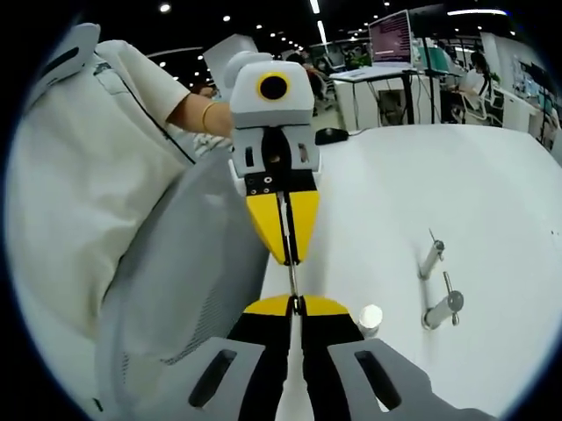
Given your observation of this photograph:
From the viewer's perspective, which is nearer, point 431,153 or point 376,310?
point 376,310

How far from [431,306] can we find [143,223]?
1.221 ft

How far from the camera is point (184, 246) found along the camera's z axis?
0.744 ft

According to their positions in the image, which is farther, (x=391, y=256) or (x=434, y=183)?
(x=434, y=183)

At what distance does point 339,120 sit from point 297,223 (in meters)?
3.125

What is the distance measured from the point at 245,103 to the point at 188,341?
0.288m

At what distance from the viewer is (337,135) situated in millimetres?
476

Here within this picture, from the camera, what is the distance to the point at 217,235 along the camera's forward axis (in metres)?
0.269

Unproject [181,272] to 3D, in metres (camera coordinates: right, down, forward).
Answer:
(-0.148, 0.079, 0.213)

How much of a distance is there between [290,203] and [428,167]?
341mm

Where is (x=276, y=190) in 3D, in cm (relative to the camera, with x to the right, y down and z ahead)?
(-1.0, -1.6, 12.7)

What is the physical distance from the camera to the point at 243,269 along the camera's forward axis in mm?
278

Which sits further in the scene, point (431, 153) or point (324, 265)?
point (431, 153)

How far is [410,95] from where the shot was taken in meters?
0.577

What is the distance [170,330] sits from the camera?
173 millimetres

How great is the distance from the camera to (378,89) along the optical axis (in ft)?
4.627

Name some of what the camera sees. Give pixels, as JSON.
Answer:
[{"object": "thin cotter pin", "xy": [291, 280]}, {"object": "grey mesh chair", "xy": [176, 289]}]

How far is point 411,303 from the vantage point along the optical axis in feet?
0.518
